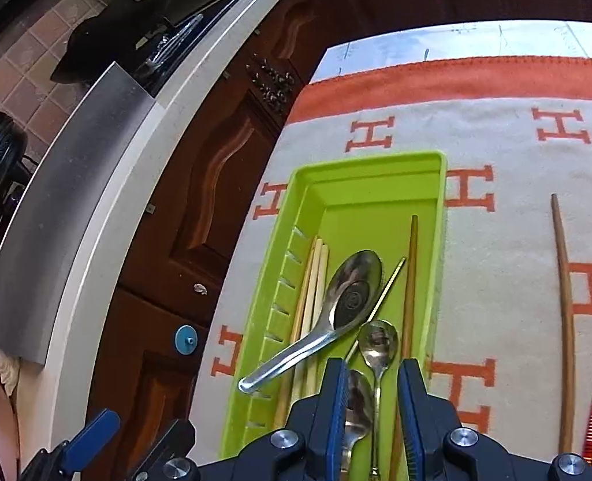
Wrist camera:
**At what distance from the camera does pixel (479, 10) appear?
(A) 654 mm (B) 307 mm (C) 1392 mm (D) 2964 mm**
(A) 654 mm

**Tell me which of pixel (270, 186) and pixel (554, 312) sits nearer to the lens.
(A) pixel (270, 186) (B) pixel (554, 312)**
(B) pixel (554, 312)

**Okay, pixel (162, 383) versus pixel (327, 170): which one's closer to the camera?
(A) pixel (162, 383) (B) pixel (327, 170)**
(B) pixel (327, 170)

